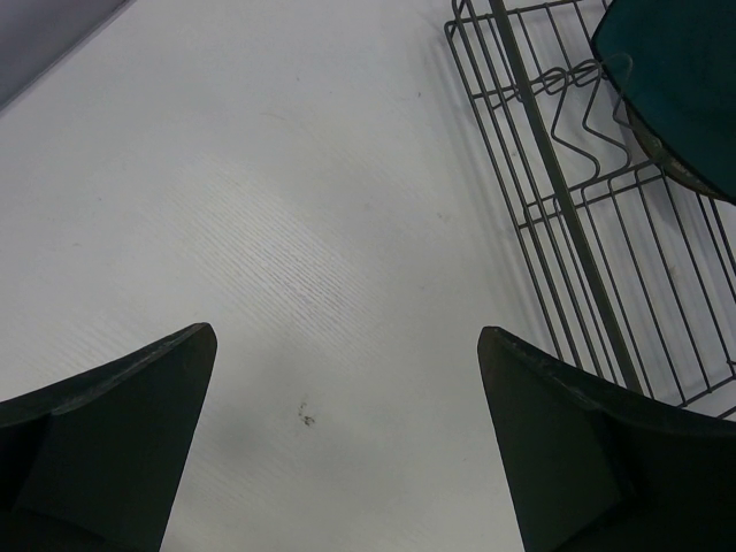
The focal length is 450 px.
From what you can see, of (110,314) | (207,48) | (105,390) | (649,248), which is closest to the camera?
(105,390)

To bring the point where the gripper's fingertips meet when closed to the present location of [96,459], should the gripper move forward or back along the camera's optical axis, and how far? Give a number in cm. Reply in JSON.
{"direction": "back", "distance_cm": 6.5}

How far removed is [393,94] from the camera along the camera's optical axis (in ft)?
1.183

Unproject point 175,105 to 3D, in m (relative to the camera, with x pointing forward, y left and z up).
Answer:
(0.320, 0.135, 0.128)

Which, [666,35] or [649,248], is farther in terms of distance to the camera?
[649,248]

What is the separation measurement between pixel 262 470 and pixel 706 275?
42.3cm

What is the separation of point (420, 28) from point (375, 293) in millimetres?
226

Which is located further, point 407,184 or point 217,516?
point 407,184

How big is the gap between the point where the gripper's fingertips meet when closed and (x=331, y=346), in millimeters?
184

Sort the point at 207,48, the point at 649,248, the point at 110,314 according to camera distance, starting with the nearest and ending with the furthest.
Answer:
1. the point at 110,314
2. the point at 207,48
3. the point at 649,248

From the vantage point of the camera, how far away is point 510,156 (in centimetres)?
37.8

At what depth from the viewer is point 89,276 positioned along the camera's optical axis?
297mm

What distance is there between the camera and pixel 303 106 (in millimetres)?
342

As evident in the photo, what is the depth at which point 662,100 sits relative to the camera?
322 millimetres

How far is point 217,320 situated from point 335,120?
0.574 ft

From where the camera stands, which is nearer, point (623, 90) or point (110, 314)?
point (110, 314)

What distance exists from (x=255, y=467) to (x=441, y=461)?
0.138 m

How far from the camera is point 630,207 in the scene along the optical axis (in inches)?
15.66

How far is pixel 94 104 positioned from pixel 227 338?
0.612 feet

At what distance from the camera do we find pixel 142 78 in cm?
31.7

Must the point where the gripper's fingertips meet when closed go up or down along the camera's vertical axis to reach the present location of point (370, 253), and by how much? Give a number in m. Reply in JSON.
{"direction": "up", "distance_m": 0.039}

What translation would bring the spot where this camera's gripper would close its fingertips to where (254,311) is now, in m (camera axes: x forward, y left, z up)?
(0.171, 0.072, -0.003)

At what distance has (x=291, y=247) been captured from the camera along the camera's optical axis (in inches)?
13.01

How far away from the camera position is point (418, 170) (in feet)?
1.179

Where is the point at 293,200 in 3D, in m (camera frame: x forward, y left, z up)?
(0.334, 0.052, 0.061)

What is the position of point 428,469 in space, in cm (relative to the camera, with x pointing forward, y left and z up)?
(33.9, -4.9, -14.1)

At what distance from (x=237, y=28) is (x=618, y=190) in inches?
13.55
